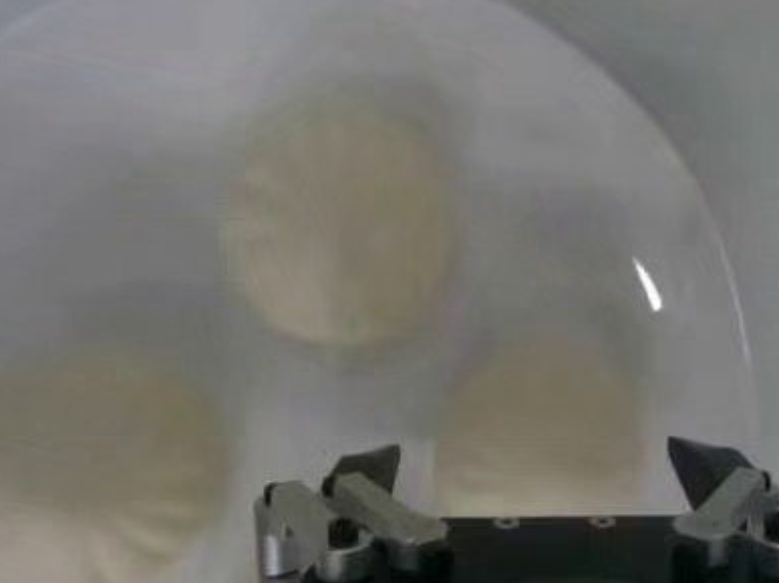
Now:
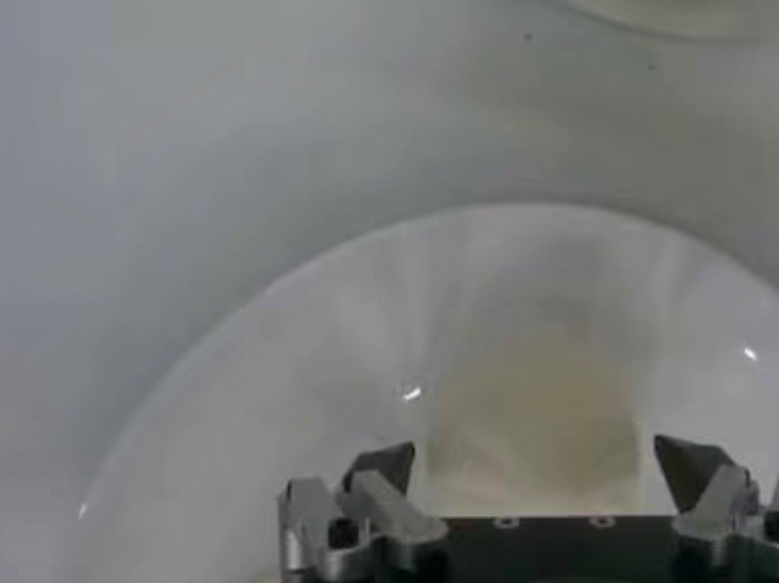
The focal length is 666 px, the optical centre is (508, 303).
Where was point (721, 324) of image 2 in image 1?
[539, 96]
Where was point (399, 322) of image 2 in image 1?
[185, 80]
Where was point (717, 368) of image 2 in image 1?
[541, 148]
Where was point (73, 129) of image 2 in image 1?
out of view
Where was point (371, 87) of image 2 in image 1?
out of view
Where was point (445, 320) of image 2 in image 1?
[239, 83]
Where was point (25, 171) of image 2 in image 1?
out of view
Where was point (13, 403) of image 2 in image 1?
out of view
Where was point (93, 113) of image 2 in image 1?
out of view
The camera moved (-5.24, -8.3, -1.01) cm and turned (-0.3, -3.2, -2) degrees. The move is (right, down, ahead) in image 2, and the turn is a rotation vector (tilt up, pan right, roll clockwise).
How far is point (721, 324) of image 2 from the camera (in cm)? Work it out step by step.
In image 1: (539, 96)
Lens distortion: small
Without the rotation = (539, 96) rotated by (0.3, 3.2, 2) degrees = (584, 93)
Shift in y = 93 - 324 = -231 px
Pixels from centre = 93 - 303 = -210 px
Depth = (focal length * move down - pixels from centre * move ahead) / shift = (666 * (-8.3) - (-210) * (-1.01)) / (-231) = (-5527.8 - 212.1) / (-231) = -5739.9 / (-231) = 24.8 cm
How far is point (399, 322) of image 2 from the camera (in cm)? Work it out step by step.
In image 1: (185, 80)
Lens distortion: small
Without the rotation = (185, 80) rotated by (0.3, 3.2, 2) degrees = (237, 71)
Shift in y = 71 - 322 = -251 px
Pixels from centre = 71 - 303 = -232 px
Depth = (focal length * move down - pixels from centre * move ahead) / shift = (666 * (-8.3) - (-232) * (-1.01)) / (-251) = (-5527.8 - 234.32) / (-251) = -5762.12 / (-251) = 23.0 cm
